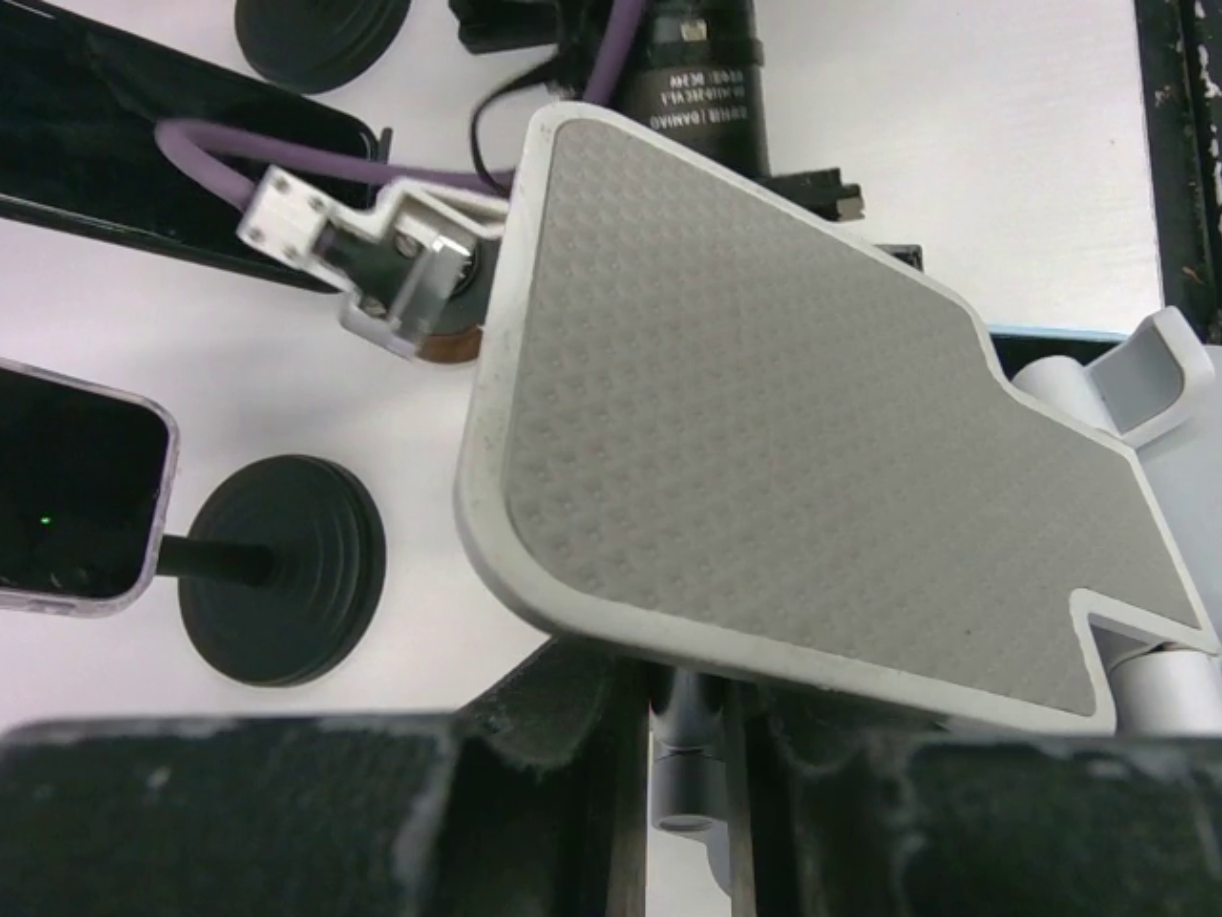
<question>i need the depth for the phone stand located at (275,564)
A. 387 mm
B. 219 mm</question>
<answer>A</answer>
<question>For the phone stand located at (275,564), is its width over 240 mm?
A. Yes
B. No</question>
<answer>B</answer>
